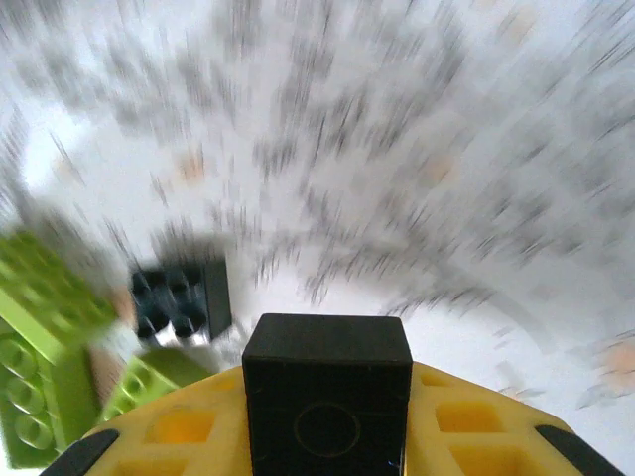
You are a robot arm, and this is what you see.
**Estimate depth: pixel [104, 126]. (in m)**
0.165 metres

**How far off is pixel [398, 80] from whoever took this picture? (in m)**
0.141 metres

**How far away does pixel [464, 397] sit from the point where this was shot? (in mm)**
72 millimetres

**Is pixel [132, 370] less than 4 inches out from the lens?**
no

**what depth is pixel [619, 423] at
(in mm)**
137 millimetres

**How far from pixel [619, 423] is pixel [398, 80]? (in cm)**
14.6 centimetres

